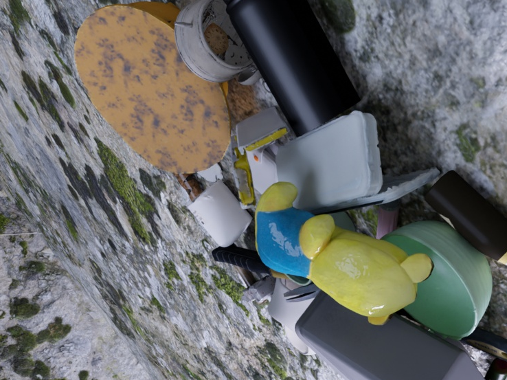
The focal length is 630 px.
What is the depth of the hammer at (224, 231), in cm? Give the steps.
Edges: (191, 173), (264, 301)
True size across the view ≈ 28.3 cm
Size in pixels = √((264 - 191)² + (301 - 173)²) = 147 px
Distance = focal length · true size / size in pixels = 630 · 28.3 / 147 = 121.3 cm
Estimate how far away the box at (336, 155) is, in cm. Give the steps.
Edges: (276, 160), (381, 160)
True size across the view ≈ 12.7 cm
Size in pixels = 381 - 276 = 105 px
Distance = focal length · true size / size in pixels = 630 · 12.7 / 105 = 76.2 cm
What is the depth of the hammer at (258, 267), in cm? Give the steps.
Edges: (221, 247), (308, 296)
True size across the view ≈ 16.1 cm
Size in pixels = √((308 - 221)² + (296 - 247)²) = 100 px
Distance = focal length · true size / size in pixels = 630 · 16.1 / 100 = 101.4 cm
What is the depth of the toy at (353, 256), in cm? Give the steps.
Edges: (255, 213), (415, 299)
True size across the view ≈ 21.1 cm
Size in pixels = √((415 - 255)² + (299 - 213)²) = 182 px
Distance = focal length · true size / size in pixels = 630 · 21.1 / 182 = 73.0 cm
